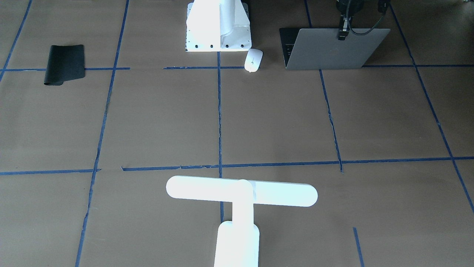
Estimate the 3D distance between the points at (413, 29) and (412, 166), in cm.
65.4
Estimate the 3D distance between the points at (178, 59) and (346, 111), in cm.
67.1
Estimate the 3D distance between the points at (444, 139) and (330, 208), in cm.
51.6
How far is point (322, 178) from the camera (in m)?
0.834
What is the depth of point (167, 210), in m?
0.774
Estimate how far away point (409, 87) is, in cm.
100.7
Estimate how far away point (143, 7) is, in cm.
111.7
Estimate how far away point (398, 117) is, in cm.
94.2
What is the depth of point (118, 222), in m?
0.753
